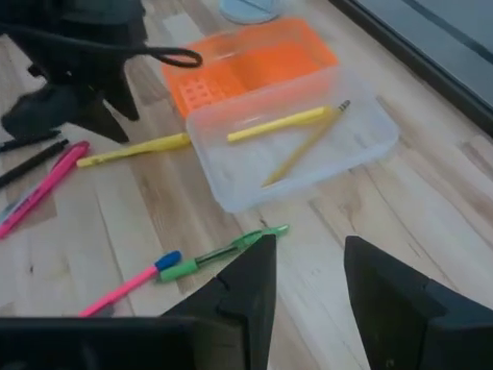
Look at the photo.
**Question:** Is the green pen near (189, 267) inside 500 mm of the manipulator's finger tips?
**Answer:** Yep.

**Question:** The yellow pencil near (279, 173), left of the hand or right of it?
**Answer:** The answer is left.

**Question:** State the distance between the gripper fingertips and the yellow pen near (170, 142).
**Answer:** About 339 mm.

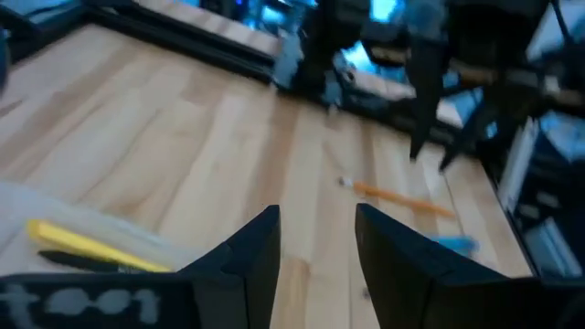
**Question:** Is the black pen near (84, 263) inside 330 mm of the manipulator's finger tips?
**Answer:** Yep.

